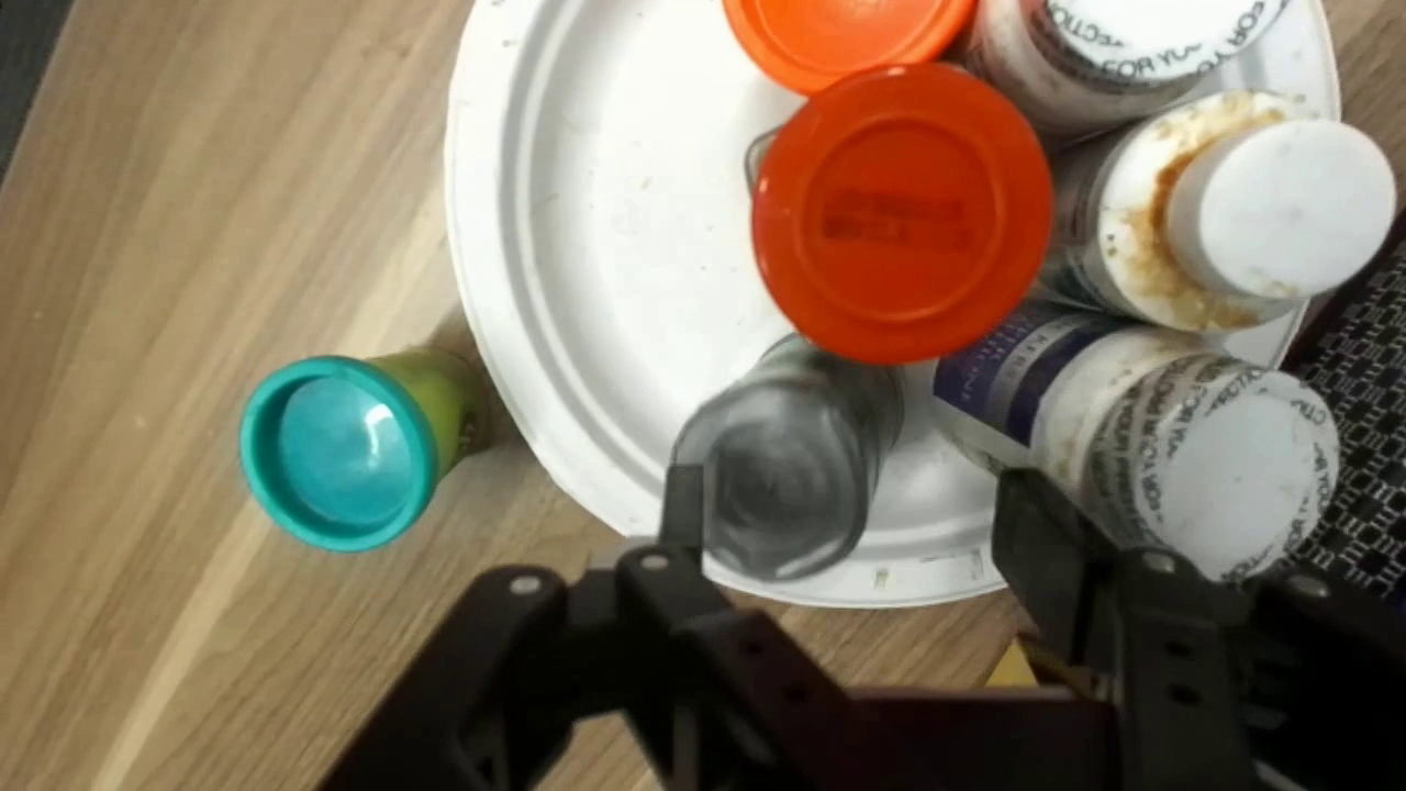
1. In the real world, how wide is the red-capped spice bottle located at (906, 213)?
Just about 0.042 meters.
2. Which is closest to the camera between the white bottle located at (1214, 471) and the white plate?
I'd say the white bottle.
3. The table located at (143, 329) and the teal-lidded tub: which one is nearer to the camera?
That would be the teal-lidded tub.
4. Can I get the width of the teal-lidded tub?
Best guess: 0.048 meters.
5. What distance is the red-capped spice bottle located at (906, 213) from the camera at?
The depth is 0.116 meters.
